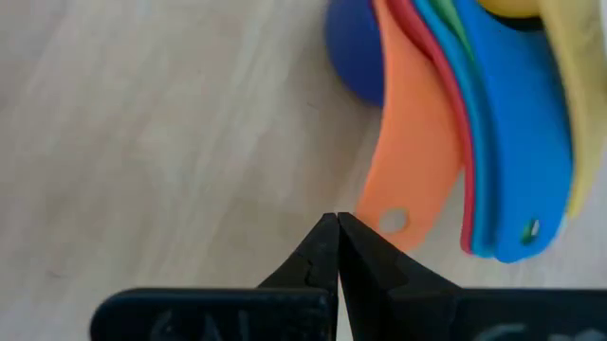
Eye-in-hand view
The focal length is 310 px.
the dark blue cup at [353, 47] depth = 129 millimetres
distance from camera to pixel [549, 91] = 96 millimetres
est. distance the dark blue cup at [353, 47] to pixel [413, 220] = 75 millimetres
distance from camera to pixel [259, 248] = 139 millimetres
